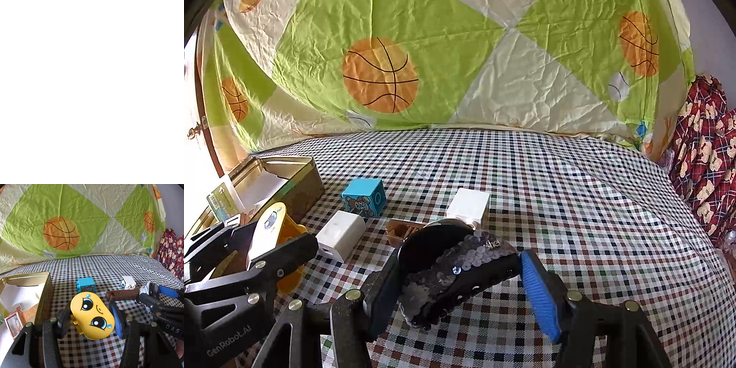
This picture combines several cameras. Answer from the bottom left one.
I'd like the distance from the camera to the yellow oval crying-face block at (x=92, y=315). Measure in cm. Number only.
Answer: 8.7
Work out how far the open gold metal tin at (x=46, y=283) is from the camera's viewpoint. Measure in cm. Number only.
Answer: 17.1
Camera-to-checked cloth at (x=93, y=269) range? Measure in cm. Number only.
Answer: 33.0
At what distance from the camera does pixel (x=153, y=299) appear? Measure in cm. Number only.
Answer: 10.7
